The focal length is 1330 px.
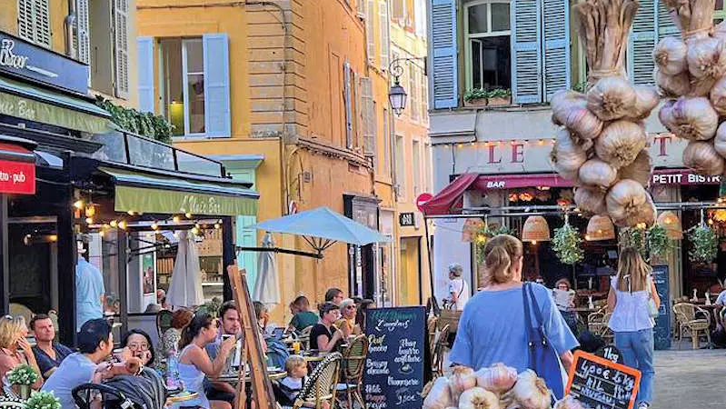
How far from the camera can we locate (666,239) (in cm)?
1953

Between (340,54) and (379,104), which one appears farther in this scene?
(379,104)

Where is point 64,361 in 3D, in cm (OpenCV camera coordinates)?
(-187, 99, 851)

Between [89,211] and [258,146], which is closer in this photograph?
[89,211]

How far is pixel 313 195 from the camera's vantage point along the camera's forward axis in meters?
25.4

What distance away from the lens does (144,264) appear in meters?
22.2

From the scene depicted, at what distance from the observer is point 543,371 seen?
661 cm

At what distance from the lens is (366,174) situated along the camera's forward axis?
3269cm

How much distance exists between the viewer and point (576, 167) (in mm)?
4642

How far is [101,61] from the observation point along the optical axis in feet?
58.3

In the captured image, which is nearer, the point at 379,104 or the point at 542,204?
the point at 542,204

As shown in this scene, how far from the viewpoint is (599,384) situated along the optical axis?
236 inches

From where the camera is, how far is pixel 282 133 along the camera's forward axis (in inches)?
938

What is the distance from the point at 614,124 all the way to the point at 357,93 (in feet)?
88.0

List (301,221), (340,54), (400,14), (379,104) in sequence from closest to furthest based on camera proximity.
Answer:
(301,221)
(340,54)
(379,104)
(400,14)

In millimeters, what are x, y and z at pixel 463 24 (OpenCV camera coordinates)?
(1887, -3378, 24727)

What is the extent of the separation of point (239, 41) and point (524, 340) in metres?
18.0

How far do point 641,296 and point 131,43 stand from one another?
9.81 m

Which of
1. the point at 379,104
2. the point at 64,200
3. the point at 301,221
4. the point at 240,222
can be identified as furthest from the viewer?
the point at 379,104

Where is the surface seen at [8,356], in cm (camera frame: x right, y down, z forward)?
(-238, 102, 912)

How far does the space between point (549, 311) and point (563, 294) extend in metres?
12.6

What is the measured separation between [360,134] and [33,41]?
57.1ft

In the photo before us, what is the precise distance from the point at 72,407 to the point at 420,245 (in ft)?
93.6
